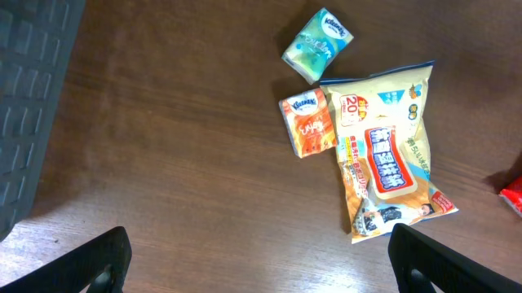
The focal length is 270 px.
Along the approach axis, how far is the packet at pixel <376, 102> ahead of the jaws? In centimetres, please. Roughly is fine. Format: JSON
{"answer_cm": 24}
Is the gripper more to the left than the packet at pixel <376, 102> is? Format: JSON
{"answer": true}
